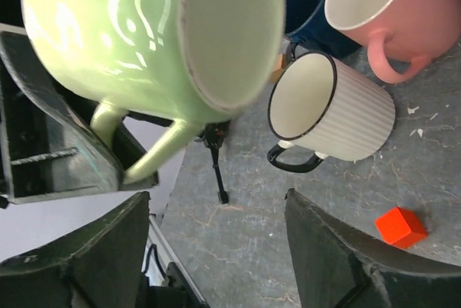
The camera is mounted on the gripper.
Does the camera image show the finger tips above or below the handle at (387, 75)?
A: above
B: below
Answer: B: below
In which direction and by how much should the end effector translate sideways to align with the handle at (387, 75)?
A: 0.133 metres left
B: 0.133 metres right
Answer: B: 0.133 metres right
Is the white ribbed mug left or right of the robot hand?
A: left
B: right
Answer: B: right
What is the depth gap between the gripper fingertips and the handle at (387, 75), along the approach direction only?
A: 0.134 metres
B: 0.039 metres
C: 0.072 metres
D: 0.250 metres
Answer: A: 0.134 metres
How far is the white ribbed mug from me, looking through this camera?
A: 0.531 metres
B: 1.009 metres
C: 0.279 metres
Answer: C: 0.279 metres
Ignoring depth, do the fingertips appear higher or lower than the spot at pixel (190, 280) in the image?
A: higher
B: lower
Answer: A: higher
